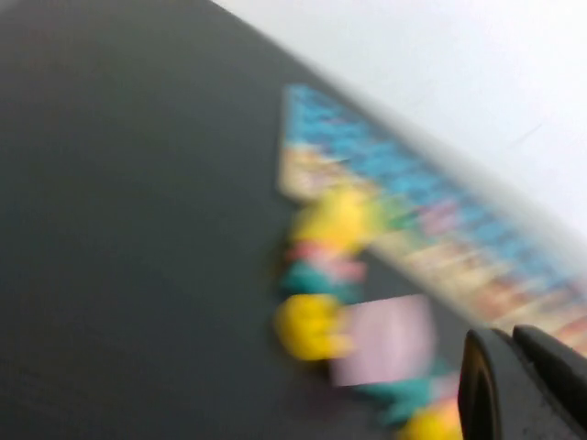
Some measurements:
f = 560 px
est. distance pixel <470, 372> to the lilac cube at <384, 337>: 22 cm
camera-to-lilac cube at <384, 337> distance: 33 cm
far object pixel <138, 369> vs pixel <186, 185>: pixel <186, 185>
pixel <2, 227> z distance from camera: 25 cm
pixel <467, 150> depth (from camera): 72 cm
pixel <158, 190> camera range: 33 cm
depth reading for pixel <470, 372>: 11 cm
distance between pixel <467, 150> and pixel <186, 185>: 47 cm
